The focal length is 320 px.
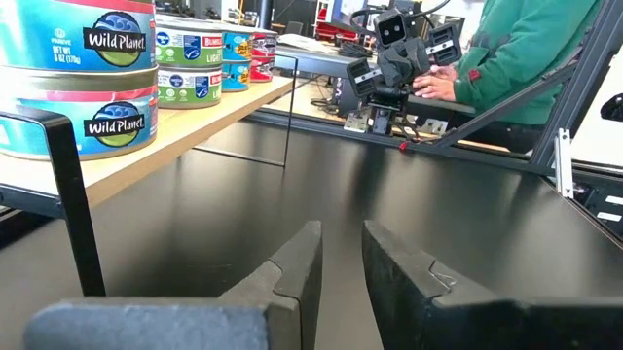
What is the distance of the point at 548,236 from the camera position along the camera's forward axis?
18.63 inches

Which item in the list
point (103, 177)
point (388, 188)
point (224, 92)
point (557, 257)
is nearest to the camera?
point (103, 177)

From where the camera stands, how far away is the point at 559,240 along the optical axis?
46.8 cm

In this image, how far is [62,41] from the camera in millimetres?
139

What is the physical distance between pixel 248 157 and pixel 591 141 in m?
0.817

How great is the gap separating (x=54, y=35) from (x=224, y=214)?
0.298 metres

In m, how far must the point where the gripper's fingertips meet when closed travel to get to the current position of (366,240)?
0.017

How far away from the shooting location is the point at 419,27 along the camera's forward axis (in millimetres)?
582

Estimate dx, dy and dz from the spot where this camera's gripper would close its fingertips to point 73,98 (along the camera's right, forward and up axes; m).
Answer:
(-0.127, 0.041, 0.058)

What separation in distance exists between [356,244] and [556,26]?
0.713m

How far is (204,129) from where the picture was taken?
24.5cm

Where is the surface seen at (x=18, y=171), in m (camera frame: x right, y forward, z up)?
(-0.142, 0.150, 0.003)

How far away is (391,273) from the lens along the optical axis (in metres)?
0.073

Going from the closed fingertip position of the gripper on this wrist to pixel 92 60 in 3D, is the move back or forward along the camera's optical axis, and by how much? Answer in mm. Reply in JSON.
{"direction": "forward", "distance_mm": 39}

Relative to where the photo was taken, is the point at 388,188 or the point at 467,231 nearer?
the point at 467,231

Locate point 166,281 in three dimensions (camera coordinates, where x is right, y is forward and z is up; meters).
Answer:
(-0.142, 0.302, -0.100)

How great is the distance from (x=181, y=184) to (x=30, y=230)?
179 millimetres

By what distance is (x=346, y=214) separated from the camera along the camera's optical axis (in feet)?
1.501

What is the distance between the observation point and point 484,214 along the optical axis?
511 millimetres

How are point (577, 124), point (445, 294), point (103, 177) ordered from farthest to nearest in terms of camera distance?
point (577, 124)
point (103, 177)
point (445, 294)

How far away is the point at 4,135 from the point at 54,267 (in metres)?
0.197

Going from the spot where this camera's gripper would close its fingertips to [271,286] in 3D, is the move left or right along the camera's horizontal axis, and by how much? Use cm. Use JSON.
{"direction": "left", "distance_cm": 1.9}

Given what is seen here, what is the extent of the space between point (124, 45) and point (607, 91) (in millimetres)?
941

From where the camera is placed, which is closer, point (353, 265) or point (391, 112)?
point (353, 265)

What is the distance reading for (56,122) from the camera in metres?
0.123

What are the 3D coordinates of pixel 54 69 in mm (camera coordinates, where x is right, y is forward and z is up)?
(-119, 142, 50)

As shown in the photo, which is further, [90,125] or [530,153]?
[530,153]
